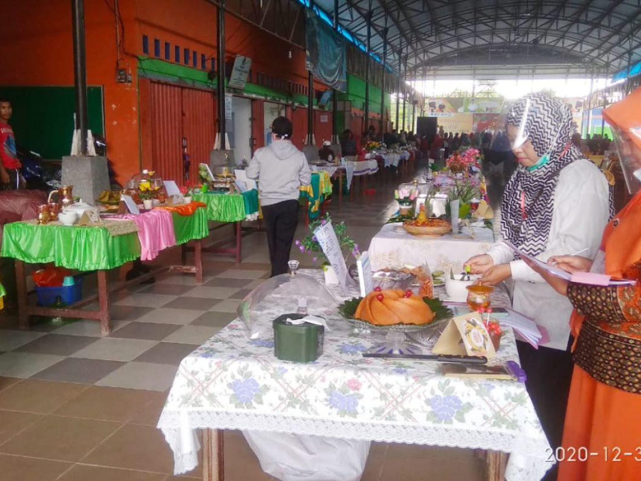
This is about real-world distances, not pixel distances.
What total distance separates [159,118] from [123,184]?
114cm

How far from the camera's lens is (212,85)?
10676 millimetres

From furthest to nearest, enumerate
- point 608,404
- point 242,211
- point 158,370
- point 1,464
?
1. point 242,211
2. point 158,370
3. point 1,464
4. point 608,404

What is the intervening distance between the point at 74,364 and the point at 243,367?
2.26 meters

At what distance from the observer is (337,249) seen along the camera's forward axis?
7.22 feet

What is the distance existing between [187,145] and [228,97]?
194 cm

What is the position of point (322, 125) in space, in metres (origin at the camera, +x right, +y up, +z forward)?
(0.07, 3.50, 19.40)

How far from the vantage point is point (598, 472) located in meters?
1.62

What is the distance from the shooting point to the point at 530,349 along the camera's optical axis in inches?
87.3

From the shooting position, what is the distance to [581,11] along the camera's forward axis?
24.0 metres

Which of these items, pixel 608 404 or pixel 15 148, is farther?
pixel 15 148

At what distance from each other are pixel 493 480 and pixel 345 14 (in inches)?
747

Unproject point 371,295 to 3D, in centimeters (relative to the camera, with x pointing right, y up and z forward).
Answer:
(14, -15, 175)

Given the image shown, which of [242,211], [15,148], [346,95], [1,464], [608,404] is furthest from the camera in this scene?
[346,95]

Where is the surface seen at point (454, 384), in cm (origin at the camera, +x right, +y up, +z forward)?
(31, -34, 149)

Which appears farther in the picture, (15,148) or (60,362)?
(15,148)

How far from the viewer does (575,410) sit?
5.67 ft

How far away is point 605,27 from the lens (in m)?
24.7

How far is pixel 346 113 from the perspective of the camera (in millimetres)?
19745

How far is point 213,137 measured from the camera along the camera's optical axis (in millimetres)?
10902

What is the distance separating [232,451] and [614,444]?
1.45 meters

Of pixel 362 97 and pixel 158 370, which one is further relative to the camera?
pixel 362 97

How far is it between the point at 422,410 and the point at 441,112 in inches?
1494
